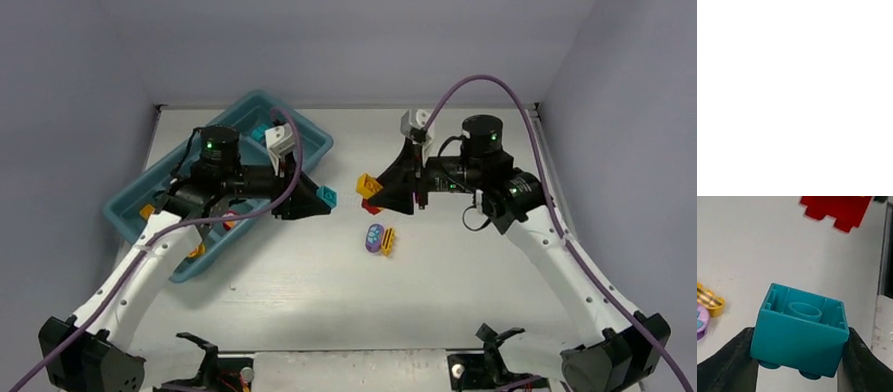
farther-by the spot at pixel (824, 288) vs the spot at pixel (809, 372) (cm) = 39.7
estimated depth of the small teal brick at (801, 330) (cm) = 11.7
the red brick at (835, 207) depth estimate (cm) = 16.8
